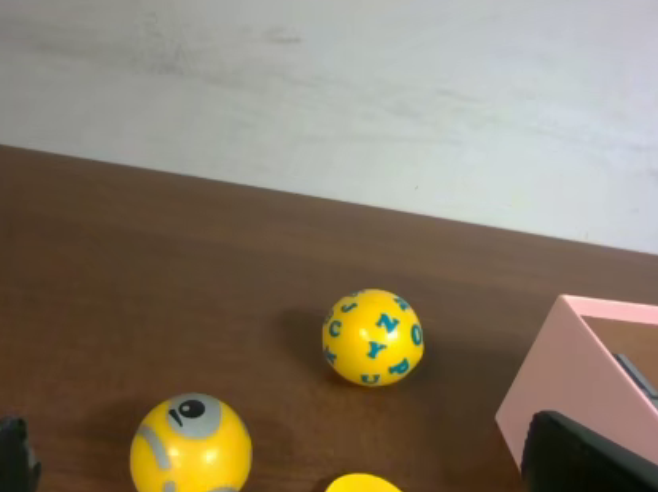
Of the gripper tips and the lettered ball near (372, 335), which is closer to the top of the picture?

The lettered ball near (372, 335) is nearer the top of the picture than the gripper tips.

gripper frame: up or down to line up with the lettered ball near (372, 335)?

In the gripper's own frame, pointing straight at the lettered ball near (372, 335) requires the gripper to move down.

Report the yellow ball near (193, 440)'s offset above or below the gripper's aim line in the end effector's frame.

The up/down move of the end effector in its own frame that lines it up with the yellow ball near (193, 440) is 3.9 inches down.

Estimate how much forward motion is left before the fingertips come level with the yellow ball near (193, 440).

Along the tool axis, the yellow ball near (193, 440) sits beyond the tool tip by 3.9 inches.

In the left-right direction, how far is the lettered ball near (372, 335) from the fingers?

The side offset from the fingertips to the lettered ball near (372, 335) works out to 2.1 inches to the right.

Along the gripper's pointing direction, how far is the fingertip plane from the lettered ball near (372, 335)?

For the fingertips to be even with the lettered ball near (372, 335), the arm must advance 7.7 inches.

